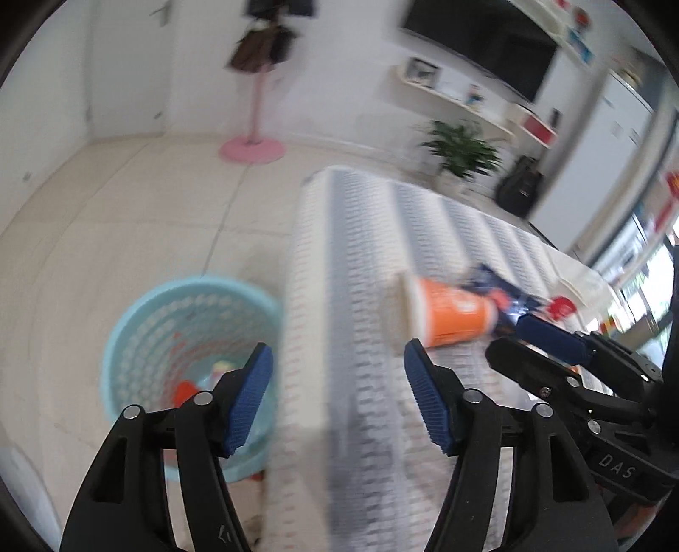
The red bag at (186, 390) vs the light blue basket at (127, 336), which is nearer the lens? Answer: the light blue basket
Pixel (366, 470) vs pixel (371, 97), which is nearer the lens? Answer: pixel (366, 470)
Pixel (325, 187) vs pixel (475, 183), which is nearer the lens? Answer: pixel (325, 187)
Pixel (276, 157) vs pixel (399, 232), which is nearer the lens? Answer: pixel (399, 232)
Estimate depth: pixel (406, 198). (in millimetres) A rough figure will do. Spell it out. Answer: four hundred ninety-four millimetres
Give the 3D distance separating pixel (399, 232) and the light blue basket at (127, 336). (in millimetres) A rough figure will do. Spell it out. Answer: four hundred forty millimetres
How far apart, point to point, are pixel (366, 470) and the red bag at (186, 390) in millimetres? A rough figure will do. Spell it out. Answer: three hundred seventy-one millimetres
